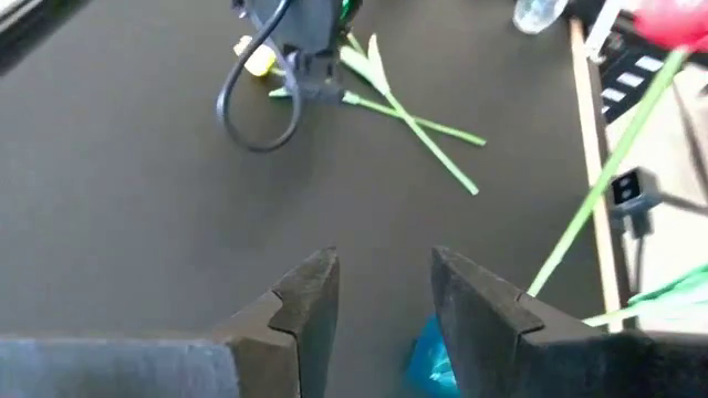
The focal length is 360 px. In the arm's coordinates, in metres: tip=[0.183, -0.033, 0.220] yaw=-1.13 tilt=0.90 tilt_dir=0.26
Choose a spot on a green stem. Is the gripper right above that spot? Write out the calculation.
Green stem: pixel (460, 134)
Going straight down, the gripper lands at: (310, 357)
Offset right in the picture ≈ 0.176 m
Offset up in the picture ≈ 0.267 m
Picture right, in the arm's axes = (cos(yaw), sin(yaw)) = (cos(-1.13), sin(-1.13)) = (0.427, -0.904)
Picture up, in the arm's axes = (-sin(yaw), cos(yaw)) = (0.904, 0.427)
Move = offset right · picture right + offset up · picture up = 0.176 · (0.427, -0.904) + 0.267 · (0.904, 0.427) = (0.317, -0.045) m
New position = tip + move = (0.183, -0.033) + (0.317, -0.045) = (0.500, -0.078) m
Length of the move = √(0.317² + (-0.045)²) = 0.320 m
Lined up (within 0.02 m)? 0.320 ≥ 0.02, so no
